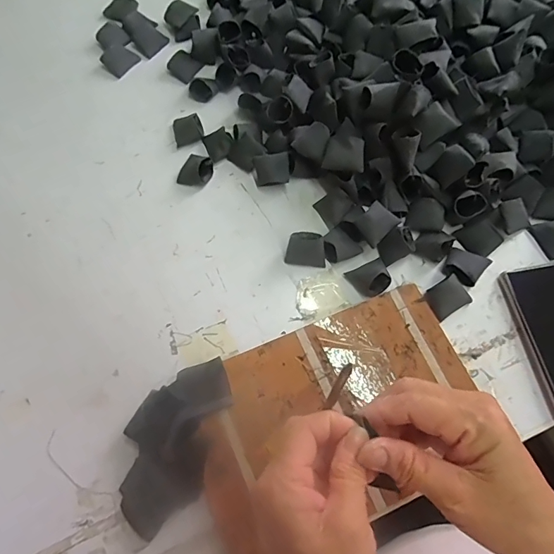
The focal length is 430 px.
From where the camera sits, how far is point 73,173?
53.4cm

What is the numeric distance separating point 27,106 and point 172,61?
0.203 m

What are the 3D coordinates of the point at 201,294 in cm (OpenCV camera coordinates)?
(-8.2, 2.0, 47.0)

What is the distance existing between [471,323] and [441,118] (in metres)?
0.225

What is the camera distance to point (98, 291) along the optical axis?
476 mm

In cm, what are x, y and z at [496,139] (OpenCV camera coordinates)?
(27.0, -16.8, 52.7)

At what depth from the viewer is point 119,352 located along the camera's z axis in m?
0.447

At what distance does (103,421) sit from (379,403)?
0.292 metres

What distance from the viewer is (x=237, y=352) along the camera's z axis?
0.442m

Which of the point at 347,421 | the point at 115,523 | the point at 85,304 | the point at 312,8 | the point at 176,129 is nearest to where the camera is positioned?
the point at 347,421

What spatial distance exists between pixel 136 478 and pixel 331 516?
0.820 feet

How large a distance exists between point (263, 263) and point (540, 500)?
334 millimetres

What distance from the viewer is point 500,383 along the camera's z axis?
1.420 ft

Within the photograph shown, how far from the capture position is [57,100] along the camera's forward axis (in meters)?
0.578

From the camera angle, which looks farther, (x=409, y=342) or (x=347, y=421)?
(x=409, y=342)

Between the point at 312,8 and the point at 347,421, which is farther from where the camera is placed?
the point at 312,8

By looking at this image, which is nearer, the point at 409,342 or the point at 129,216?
the point at 409,342

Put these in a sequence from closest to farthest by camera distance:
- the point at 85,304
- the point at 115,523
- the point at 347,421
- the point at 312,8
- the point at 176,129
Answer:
the point at 347,421 → the point at 115,523 → the point at 85,304 → the point at 176,129 → the point at 312,8

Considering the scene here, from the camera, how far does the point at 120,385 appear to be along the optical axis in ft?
1.414

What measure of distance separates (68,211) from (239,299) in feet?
0.777

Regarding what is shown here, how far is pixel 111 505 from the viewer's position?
390 mm

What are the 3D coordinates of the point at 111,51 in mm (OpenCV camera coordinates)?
(-234, -318, 606)

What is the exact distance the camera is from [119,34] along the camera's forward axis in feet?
2.022
